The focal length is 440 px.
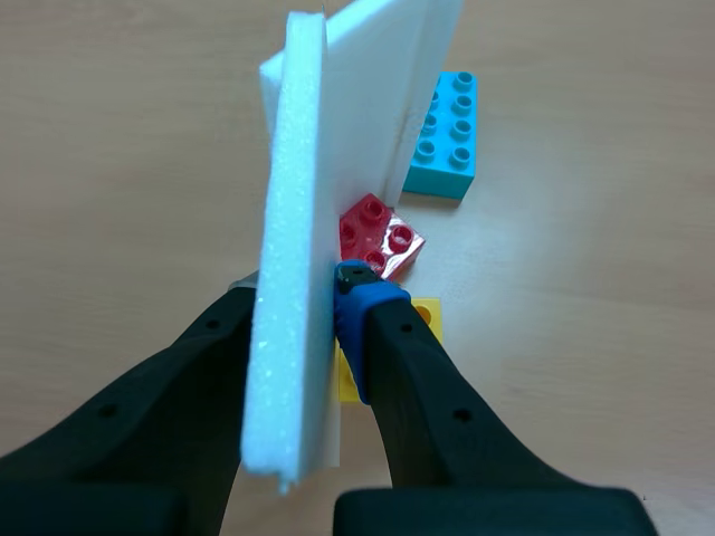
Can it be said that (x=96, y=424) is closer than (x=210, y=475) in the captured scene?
Yes

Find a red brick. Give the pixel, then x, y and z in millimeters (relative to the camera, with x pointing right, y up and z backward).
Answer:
(380, 235), at (7, 13, -187)

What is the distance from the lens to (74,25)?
0.255m

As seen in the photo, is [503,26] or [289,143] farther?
[503,26]

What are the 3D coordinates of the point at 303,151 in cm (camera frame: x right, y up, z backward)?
(-1.1, 2.1, -7.8)

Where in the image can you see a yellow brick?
(427, 315)

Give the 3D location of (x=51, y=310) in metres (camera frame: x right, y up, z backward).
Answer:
(-0.132, -0.019, -0.182)

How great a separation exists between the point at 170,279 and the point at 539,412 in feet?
0.553

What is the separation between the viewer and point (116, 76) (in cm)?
24.0

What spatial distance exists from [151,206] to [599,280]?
219mm

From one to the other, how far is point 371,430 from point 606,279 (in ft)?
0.445

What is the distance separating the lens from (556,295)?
206 mm

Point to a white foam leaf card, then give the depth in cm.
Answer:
(292, 258), 6.9 cm

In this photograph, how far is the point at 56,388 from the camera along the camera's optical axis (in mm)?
169

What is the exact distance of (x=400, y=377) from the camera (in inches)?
3.08

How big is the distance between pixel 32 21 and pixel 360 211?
0.777ft

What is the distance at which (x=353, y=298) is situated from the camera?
10.5cm

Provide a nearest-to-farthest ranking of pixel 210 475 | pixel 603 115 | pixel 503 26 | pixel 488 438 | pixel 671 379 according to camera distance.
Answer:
pixel 488 438 → pixel 210 475 → pixel 671 379 → pixel 603 115 → pixel 503 26

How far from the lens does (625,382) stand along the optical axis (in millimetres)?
191

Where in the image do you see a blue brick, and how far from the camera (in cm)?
(441, 151), 20.7 cm

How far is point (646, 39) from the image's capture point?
0.973 feet
